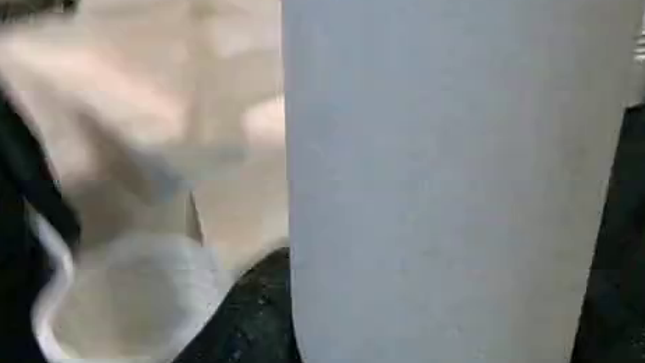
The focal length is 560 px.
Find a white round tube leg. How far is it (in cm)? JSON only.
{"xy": [462, 23], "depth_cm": 4.5}
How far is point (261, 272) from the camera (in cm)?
7.7
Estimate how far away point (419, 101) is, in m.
0.048
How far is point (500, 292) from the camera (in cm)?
5.5
